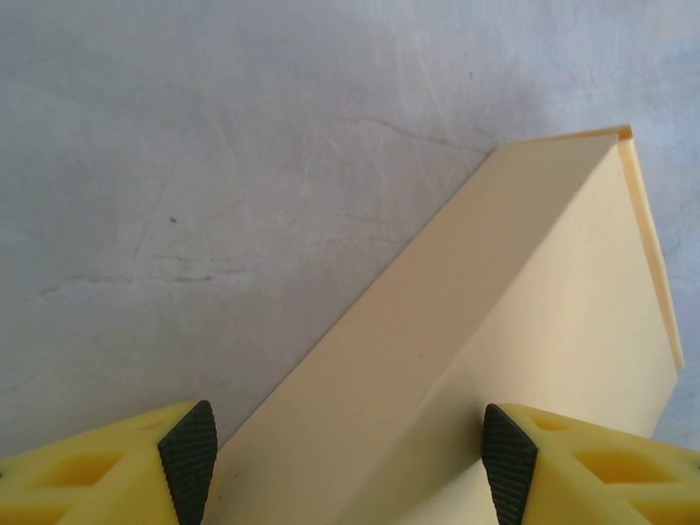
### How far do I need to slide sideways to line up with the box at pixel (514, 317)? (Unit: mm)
39 mm to the right, approximately.

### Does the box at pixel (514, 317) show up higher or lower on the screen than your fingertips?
The box at pixel (514, 317) is higher in the photo.

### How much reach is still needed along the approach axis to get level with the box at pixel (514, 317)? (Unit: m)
About 0.015 m.

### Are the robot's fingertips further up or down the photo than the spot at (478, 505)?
In the photo, the robot's fingertips appear further up.

